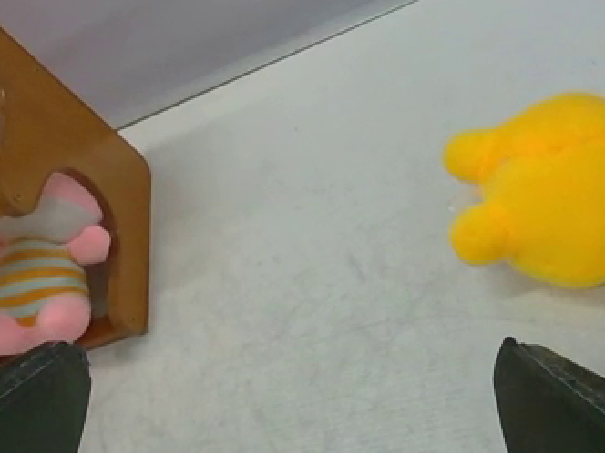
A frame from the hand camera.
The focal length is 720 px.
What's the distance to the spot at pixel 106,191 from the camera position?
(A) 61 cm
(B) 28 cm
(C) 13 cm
A

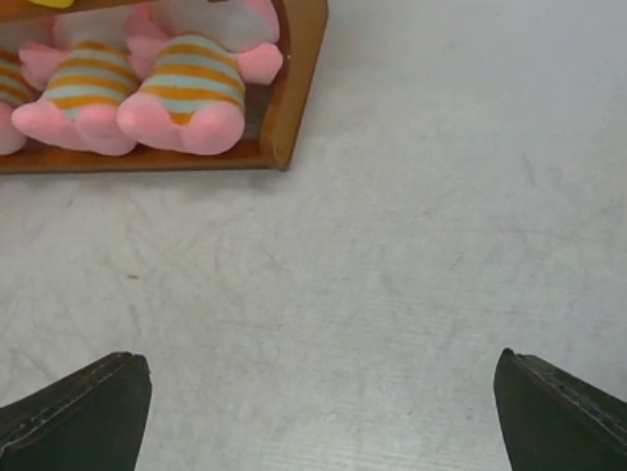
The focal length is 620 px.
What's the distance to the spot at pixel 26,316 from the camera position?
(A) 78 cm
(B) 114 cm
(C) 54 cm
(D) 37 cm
C

